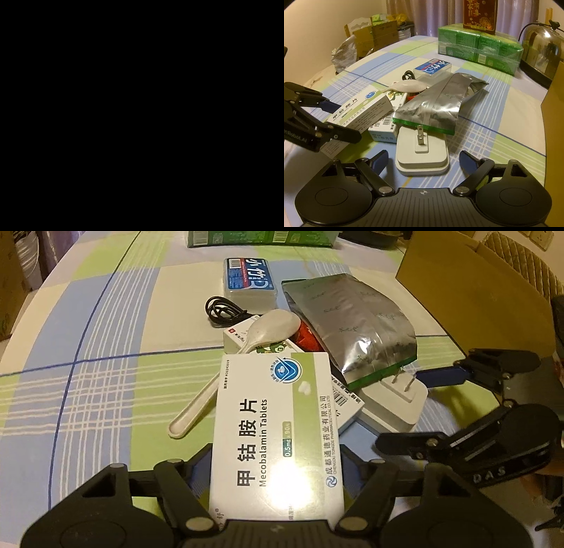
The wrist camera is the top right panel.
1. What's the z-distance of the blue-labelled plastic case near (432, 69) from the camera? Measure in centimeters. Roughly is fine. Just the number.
27
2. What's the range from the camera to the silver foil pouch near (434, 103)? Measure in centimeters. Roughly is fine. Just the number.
16
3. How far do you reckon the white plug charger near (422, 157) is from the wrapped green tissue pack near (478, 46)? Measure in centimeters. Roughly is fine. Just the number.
35
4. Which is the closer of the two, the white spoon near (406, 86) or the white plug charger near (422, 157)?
white plug charger
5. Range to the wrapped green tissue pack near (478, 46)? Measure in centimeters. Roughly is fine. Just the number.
31
